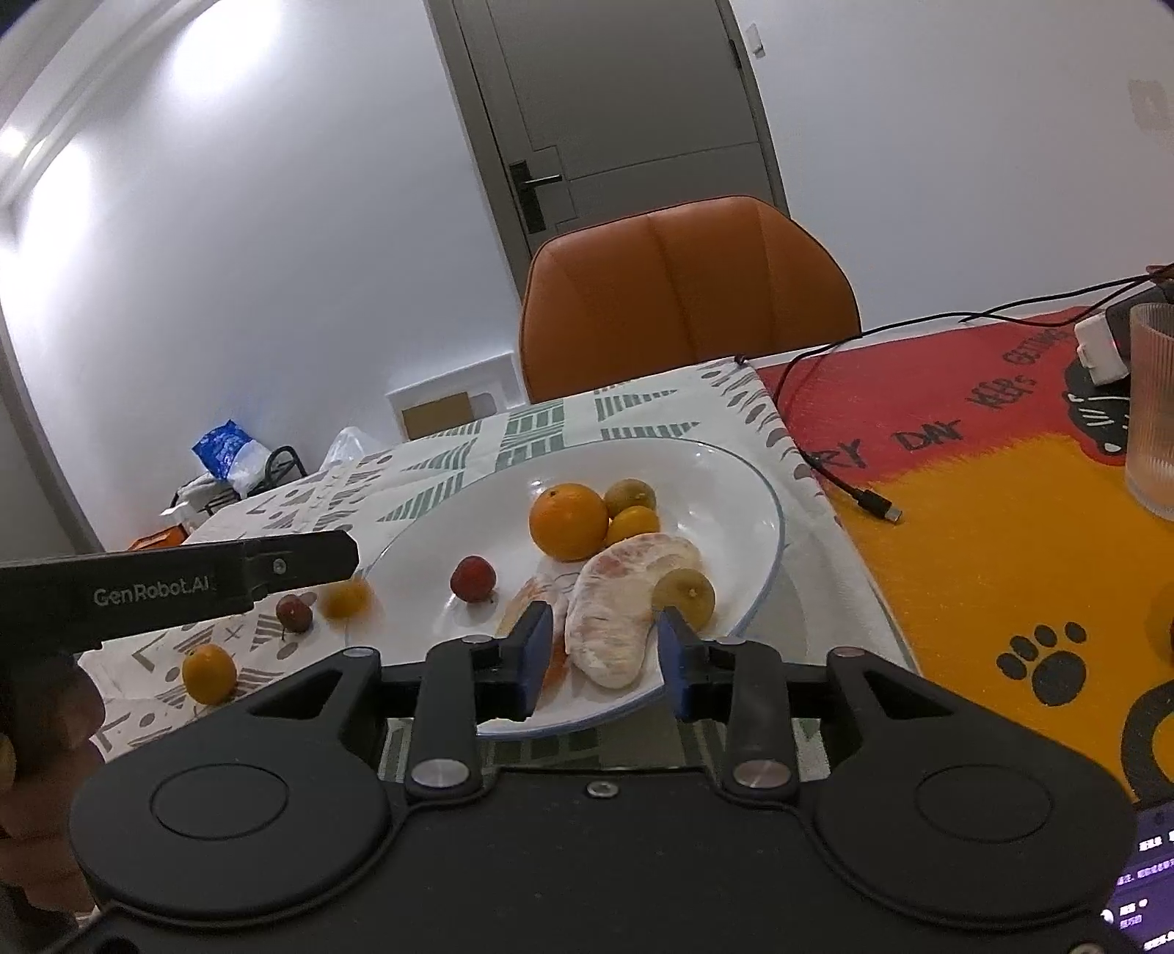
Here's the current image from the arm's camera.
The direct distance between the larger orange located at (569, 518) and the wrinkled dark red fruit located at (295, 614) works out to 19 cm.
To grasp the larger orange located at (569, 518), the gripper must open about 4 cm.
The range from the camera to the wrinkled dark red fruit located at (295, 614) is 30 cm.
